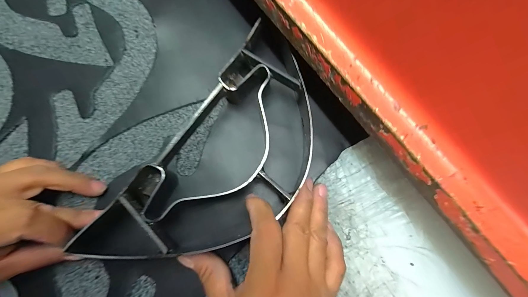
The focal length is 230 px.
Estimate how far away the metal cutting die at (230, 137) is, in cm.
20.6
